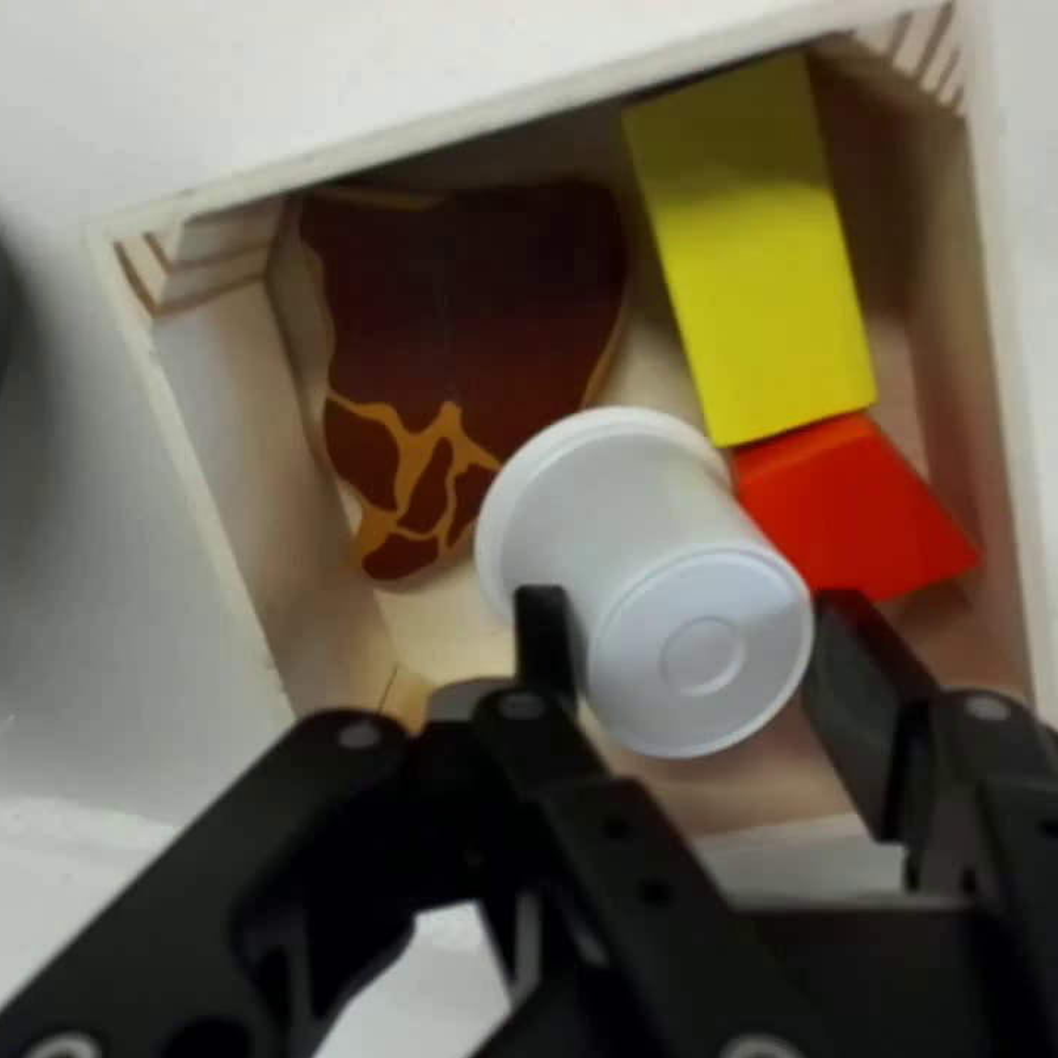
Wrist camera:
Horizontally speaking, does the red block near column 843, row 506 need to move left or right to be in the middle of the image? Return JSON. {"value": "left"}
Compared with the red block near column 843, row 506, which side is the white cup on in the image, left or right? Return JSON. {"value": "left"}
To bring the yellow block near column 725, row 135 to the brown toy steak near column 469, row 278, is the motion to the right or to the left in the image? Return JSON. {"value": "left"}
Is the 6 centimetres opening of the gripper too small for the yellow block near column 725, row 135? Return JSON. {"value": false}
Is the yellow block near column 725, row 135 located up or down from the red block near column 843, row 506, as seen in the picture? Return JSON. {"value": "up"}
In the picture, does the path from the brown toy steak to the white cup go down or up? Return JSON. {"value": "down"}
